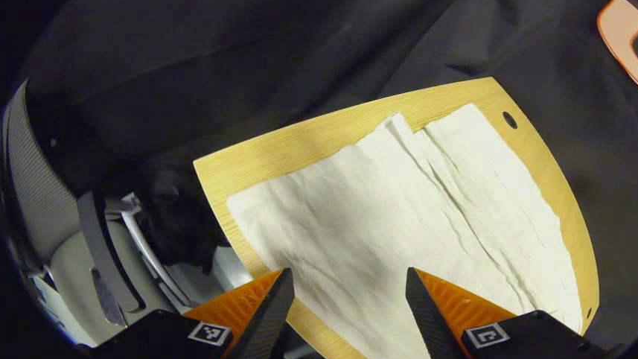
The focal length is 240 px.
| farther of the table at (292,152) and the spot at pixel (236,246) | the table at (292,152) |
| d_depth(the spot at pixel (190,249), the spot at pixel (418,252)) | 37 cm |
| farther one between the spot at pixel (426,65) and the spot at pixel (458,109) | the spot at pixel (426,65) |
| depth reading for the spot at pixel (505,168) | 34 cm |
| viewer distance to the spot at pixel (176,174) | 57 cm |
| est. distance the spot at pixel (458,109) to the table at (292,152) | 35 cm |
